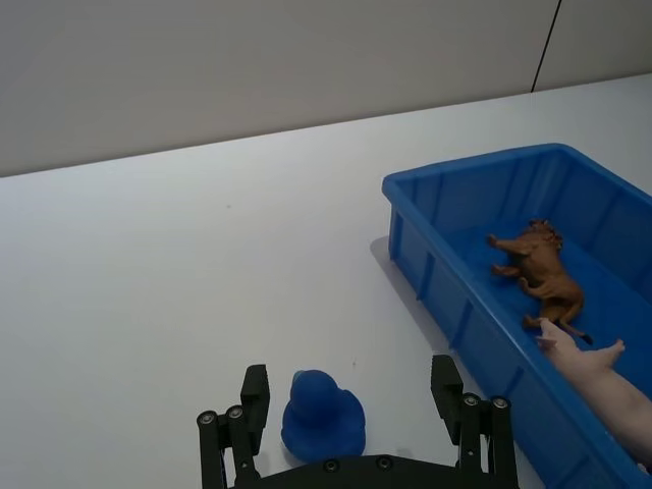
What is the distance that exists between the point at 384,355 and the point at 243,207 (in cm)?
20.2

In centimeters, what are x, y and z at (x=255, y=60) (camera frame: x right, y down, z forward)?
(-8.3, -20.5, 46.0)

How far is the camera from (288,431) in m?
0.21

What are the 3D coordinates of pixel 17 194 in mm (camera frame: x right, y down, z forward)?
(-313, -45, 401)

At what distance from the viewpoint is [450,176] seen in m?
0.32

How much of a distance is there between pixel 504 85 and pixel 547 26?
0.09 meters

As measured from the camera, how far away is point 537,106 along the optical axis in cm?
58.1

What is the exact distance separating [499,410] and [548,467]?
84 mm

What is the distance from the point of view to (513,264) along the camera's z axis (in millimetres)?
312

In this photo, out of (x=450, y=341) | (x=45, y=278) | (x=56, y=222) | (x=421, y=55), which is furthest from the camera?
(x=421, y=55)

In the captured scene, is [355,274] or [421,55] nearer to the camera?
[355,274]

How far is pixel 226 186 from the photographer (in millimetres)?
416

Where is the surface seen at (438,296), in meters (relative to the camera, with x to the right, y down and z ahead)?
(0.075, 0.040, 0.273)

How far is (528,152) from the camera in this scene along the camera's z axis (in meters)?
0.33

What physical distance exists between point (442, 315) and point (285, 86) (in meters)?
0.35

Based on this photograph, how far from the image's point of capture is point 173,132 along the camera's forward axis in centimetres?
47.8

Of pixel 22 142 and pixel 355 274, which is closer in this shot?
pixel 355 274

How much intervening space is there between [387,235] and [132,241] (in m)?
0.23

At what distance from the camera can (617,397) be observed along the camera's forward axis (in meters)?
0.21

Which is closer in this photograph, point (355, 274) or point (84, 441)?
point (84, 441)

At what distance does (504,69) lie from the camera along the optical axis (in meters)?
0.59

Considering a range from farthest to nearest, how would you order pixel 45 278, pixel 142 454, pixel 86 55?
1. pixel 86 55
2. pixel 45 278
3. pixel 142 454

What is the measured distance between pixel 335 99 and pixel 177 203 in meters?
0.25
